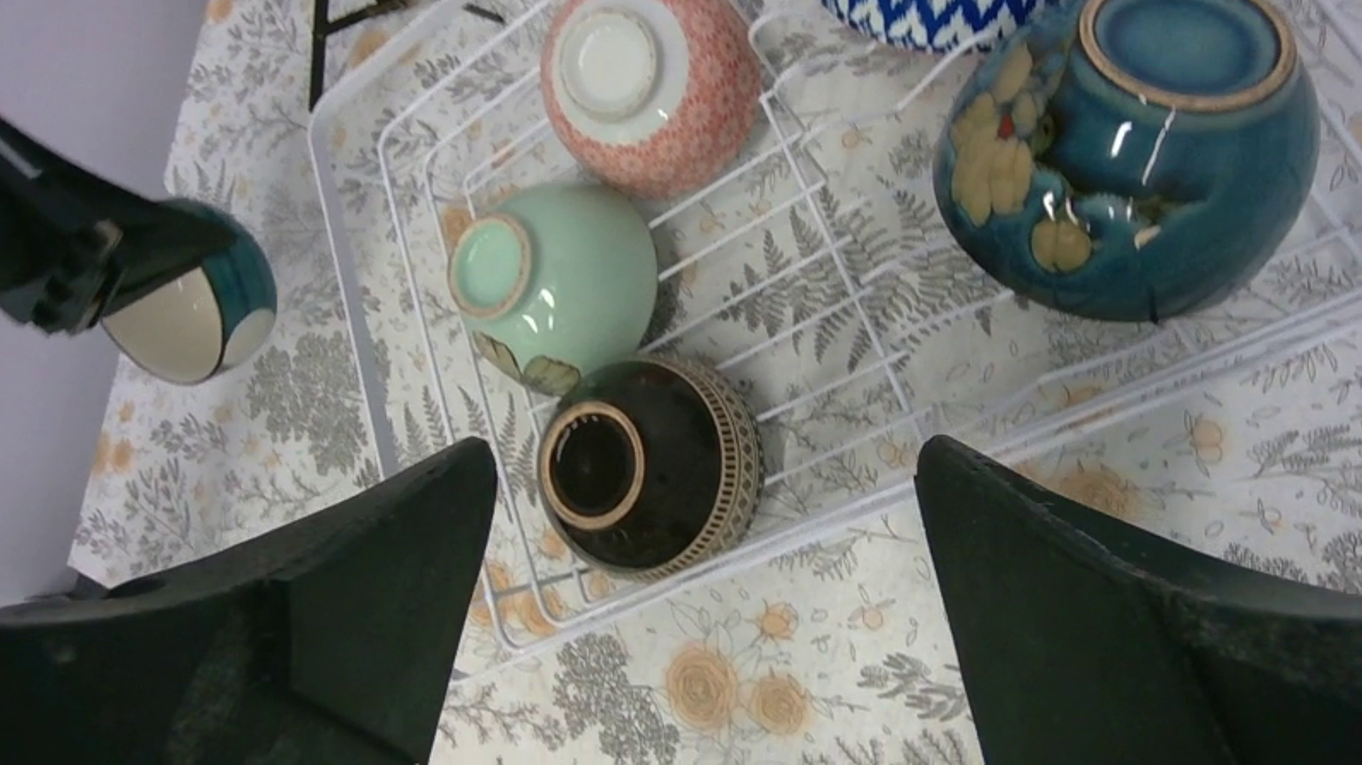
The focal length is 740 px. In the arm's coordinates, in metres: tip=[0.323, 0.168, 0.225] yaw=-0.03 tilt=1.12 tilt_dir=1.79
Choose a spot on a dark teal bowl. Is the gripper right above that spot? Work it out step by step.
Dark teal bowl: pixel (1131, 139)
Where the gripper would land: (918, 479)
Gap right in the image ≈ 0.089 m
Gap up in the image ≈ 0.094 m
Image right, in the arm's axes = (cos(yaw), sin(yaw)) = (cos(-0.03), sin(-0.03)) = (1.000, -0.030)
Image up, in the arm's axes = (-sin(yaw), cos(yaw)) = (0.030, 1.000)
Move = gap right × image right + gap up × image up = 0.089 × (1.000, -0.030) + 0.094 × (0.030, 1.000) = (0.092, 0.091) m
Target = tip + move = (0.323, 0.168) + (0.092, 0.091) = (0.415, 0.259) m
Distance to move = √(0.092² + 0.091²) = 0.129 m
Lined up (within 0.02 m)? 0.129 ≥ 0.02, so no
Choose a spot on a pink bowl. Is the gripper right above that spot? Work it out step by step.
Pink bowl: pixel (649, 64)
Where the gripper would land: (918, 479)
Gap right in the image ≈ -0.089 m
Gap up in the image ≈ 0.180 m
Image right, in the arm's axes = (cos(yaw), sin(yaw)) = (cos(-0.03), sin(-0.03)) = (1.000, -0.030)
Image up, in the arm's axes = (-sin(yaw), cos(yaw)) = (0.030, 1.000)
Move = gap right × image right + gap up × image up = -0.089 × (1.000, -0.030) + 0.180 × (0.030, 1.000) = (-0.084, 0.183) m
Target = tip + move = (0.323, 0.168) + (-0.084, 0.183) = (0.239, 0.351) m
Distance to move = √((-0.084)² + 0.183²) = 0.201 m
Lined up (within 0.02 m)? 0.201 ≥ 0.02, so no
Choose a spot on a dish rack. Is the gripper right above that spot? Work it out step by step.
Dish rack: pixel (880, 349)
Where the gripper would land: (918, 479)
Gap right in the image ≈ -0.014 m
Gap up in the image ≈ 0.061 m
Image right, in the arm's axes = (cos(yaw), sin(yaw)) = (cos(-0.03), sin(-0.03)) = (1.000, -0.030)
Image up, in the arm's axes = (-sin(yaw), cos(yaw)) = (0.030, 1.000)
Move = gap right × image right + gap up × image up = -0.014 × (1.000, -0.030) + 0.061 × (0.030, 1.000) = (-0.012, 0.061) m
Target = tip + move = (0.323, 0.168) + (-0.012, 0.061) = (0.311, 0.229) m
Distance to move = √((-0.012)² + 0.061²) = 0.062 m
Lined up (within 0.02 m)? 0.062 ≥ 0.02, so no
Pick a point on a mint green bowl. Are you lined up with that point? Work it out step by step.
Mint green bowl: pixel (553, 264)
Where the gripper would land: (918, 479)
Gap right in the image ≈ -0.149 m
Gap up in the image ≈ 0.101 m
Image right, in the arm's axes = (cos(yaw), sin(yaw)) = (cos(-0.03), sin(-0.03)) = (1.000, -0.030)
Image up, in the arm's axes = (-sin(yaw), cos(yaw)) = (0.030, 1.000)
Move = gap right × image right + gap up × image up = -0.149 × (1.000, -0.030) + 0.101 × (0.030, 1.000) = (-0.146, 0.105) m
Target = tip + move = (0.323, 0.168) + (-0.146, 0.105) = (0.177, 0.273) m
Distance to move = √((-0.146)² + 0.105²) = 0.180 m
Lined up (within 0.02 m)? 0.180 ≥ 0.02, so no
